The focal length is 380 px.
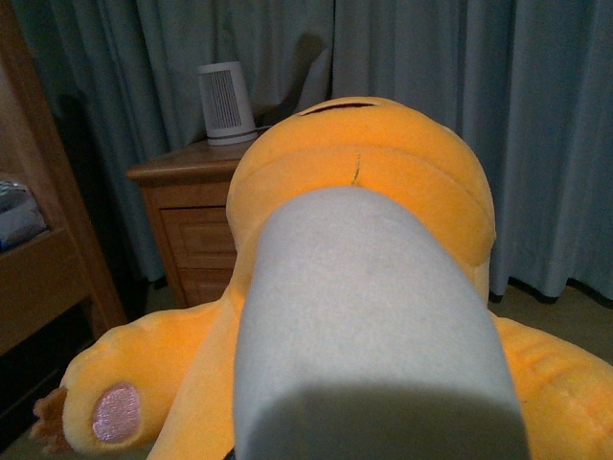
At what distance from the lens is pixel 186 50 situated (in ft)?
3.27

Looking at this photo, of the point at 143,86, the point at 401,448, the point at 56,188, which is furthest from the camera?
the point at 143,86

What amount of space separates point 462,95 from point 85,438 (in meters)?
0.94

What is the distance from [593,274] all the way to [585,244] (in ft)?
0.24

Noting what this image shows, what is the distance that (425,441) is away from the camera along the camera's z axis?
0.07 meters

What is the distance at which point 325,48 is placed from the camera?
923 millimetres

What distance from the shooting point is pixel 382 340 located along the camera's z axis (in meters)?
0.08

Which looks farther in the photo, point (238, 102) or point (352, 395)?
point (238, 102)

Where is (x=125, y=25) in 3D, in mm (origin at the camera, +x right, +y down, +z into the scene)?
(-472, -545, 984)

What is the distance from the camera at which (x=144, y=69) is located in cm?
104.5

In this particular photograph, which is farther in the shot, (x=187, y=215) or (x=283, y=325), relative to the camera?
(x=187, y=215)

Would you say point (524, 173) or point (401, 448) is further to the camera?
point (524, 173)

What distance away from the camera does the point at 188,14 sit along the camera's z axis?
0.95 m

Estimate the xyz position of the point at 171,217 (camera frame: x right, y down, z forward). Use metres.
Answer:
(-0.308, -0.039, 0.867)

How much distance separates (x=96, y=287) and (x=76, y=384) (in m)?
0.85

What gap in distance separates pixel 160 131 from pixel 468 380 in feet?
3.92

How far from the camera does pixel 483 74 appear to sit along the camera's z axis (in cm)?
83.5

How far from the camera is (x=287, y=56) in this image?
958 millimetres

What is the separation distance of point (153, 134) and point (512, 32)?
0.95 meters

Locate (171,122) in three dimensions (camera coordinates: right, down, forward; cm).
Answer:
(-39.5, -32.8, 110.9)

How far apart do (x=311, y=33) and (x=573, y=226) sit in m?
0.78

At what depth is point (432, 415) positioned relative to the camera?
7.1cm

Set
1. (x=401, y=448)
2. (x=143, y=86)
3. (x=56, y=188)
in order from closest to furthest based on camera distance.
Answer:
(x=401, y=448) → (x=56, y=188) → (x=143, y=86)
